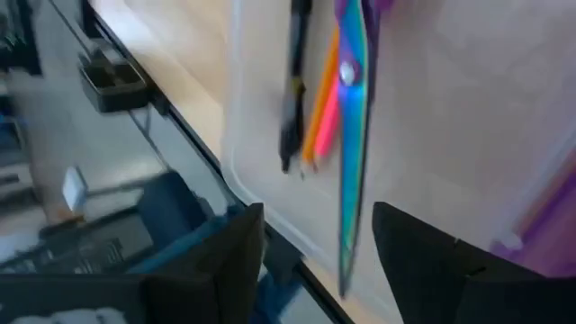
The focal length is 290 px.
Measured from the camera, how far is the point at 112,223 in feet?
4.24

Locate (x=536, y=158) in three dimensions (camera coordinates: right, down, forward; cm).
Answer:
(8.4, -0.2, 9.8)

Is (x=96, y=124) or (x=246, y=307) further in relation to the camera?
(x=96, y=124)

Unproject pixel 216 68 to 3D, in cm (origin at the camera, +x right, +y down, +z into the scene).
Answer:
(-5.3, -7.0, 21.2)

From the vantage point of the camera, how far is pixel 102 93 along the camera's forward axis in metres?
0.25

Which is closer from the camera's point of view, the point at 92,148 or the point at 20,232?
the point at 92,148

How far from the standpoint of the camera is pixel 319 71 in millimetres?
149

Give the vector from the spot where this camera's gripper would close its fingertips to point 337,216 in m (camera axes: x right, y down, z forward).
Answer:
(0.018, 0.012, 0.064)

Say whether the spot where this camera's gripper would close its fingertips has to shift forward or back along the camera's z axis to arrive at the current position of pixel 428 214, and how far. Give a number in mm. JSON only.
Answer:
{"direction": "forward", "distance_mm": 22}

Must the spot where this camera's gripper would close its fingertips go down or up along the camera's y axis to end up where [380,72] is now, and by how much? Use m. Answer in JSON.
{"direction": "up", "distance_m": 0.060}

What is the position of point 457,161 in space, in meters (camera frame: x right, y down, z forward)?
(0.068, -0.001, 0.117)

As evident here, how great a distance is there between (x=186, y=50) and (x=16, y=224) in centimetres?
665.6

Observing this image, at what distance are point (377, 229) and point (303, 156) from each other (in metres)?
0.08

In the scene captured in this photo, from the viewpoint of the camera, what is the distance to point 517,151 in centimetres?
10.2

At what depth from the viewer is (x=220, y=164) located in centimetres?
24.5

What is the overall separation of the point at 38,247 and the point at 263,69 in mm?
1392

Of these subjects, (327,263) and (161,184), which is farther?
(161,184)

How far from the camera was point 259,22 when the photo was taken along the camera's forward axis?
0.17m

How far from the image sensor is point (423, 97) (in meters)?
0.12

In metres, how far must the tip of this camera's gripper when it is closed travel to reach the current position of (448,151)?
0.06

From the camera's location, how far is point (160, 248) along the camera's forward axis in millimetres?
1295

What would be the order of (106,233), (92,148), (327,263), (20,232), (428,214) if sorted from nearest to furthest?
(428,214) < (327,263) < (106,233) < (92,148) < (20,232)

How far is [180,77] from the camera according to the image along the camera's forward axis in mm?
249

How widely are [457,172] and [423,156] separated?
15mm

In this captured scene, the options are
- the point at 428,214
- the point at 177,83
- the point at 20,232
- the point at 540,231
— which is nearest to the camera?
the point at 540,231

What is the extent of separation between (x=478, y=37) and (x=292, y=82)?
84 mm

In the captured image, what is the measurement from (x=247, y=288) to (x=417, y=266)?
0.05m
